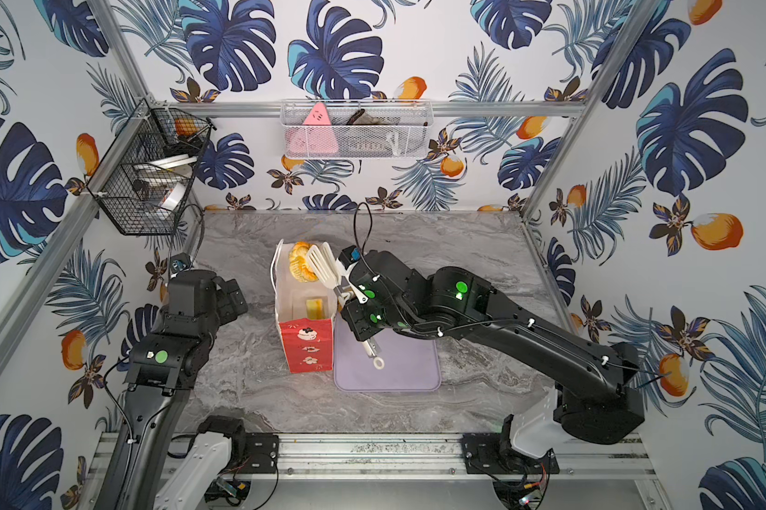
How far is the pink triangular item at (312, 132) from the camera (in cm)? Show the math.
True size ≈ 11.9 cm
Opposite edges: (312, 108), (312, 155)
Apparent size = 155 - 108 = 47 px
Focal length ≈ 350 px
Depth = focal length × true size / apparent size = 350 × 11.9 / 47 = 88.6 cm
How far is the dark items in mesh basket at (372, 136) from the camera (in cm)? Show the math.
True size ≈ 11.1 cm
Opposite edges: (372, 116), (372, 155)
Apparent size = 155 - 116 = 39 px
Depth = focal length × true size / apparent size = 350 × 11.1 / 39 = 99.6 cm
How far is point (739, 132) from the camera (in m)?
0.59
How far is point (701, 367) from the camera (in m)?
0.64
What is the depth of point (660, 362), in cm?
73.4
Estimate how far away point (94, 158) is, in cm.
76.8
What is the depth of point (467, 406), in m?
0.83
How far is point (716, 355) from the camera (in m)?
0.62
